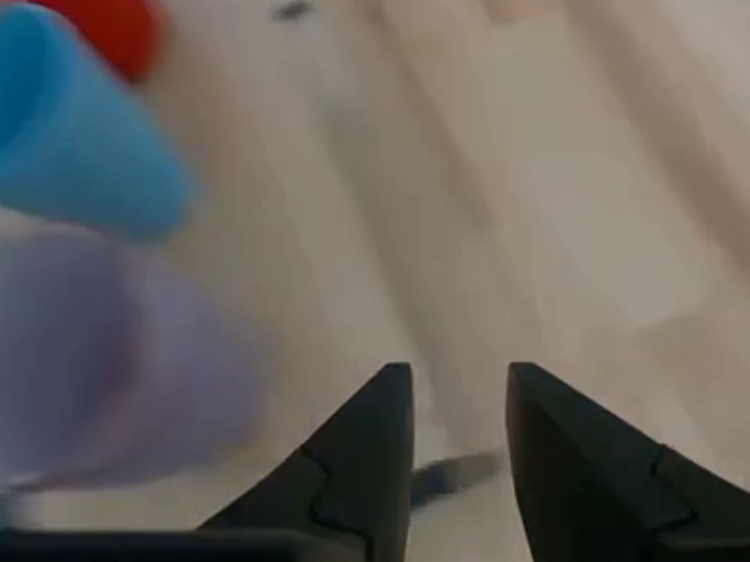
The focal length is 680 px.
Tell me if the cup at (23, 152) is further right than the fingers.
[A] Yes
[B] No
[B]

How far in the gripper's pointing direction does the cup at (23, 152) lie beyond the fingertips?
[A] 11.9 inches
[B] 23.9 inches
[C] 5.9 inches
[C]

